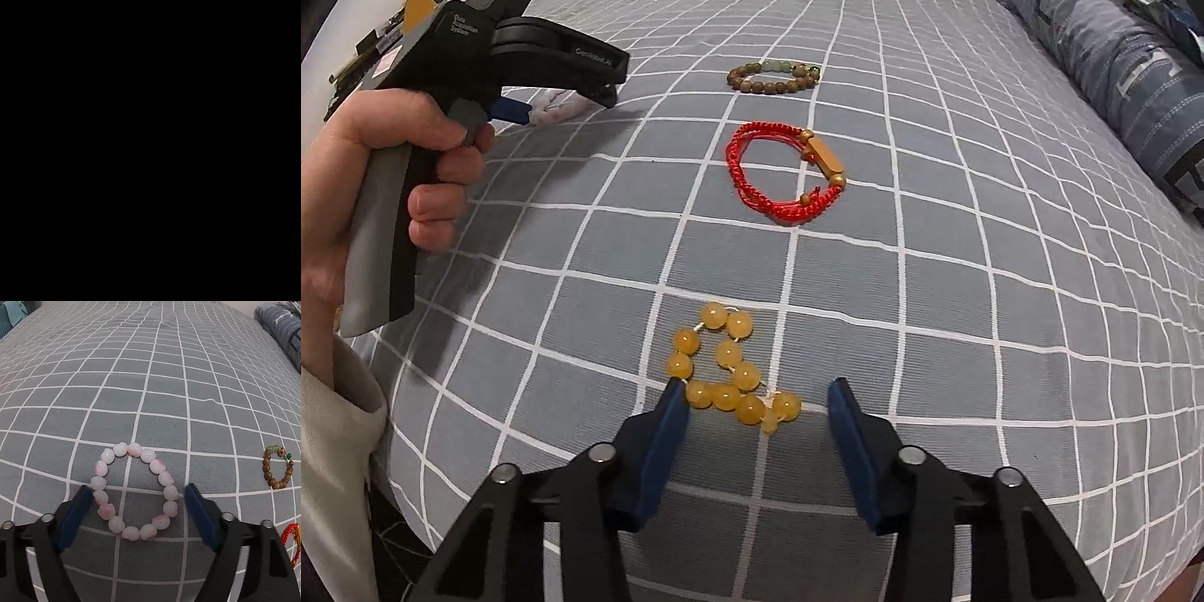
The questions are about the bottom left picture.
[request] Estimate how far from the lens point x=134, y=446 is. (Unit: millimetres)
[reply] Roughly 122 millimetres
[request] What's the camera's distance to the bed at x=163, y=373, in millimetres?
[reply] Roughly 183 millimetres
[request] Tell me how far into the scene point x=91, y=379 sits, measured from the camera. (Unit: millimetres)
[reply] Roughly 165 millimetres
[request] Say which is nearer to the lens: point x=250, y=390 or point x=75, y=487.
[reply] Point x=75, y=487
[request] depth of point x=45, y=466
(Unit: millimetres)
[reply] Roughly 110 millimetres
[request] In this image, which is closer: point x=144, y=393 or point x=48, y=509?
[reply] Point x=48, y=509
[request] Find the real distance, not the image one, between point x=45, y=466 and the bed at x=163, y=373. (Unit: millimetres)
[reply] Roughly 175 millimetres
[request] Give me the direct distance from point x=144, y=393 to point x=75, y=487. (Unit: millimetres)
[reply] Roughly 119 millimetres
